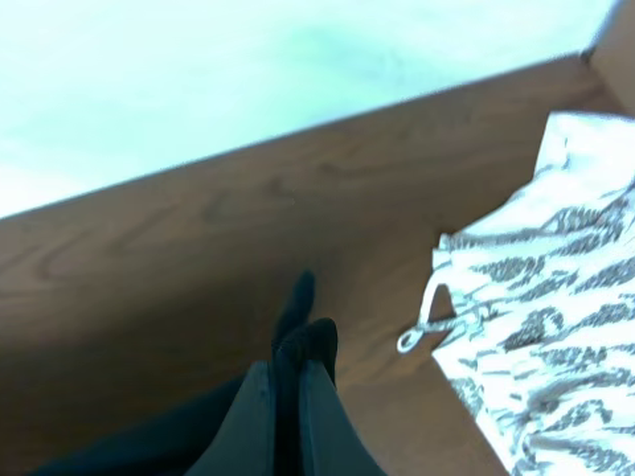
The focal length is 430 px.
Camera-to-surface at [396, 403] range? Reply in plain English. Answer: The surface at [396, 403] has a depth from the camera of 44.7 cm.
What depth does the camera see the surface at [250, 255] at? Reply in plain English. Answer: The picture puts the surface at [250, 255] at a depth of 53.4 cm.
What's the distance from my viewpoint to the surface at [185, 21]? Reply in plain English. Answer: The surface at [185, 21] appears at a camera distance of 41.8 cm.
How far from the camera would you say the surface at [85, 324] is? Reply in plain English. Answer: From the lens, the surface at [85, 324] is about 51.7 cm away.
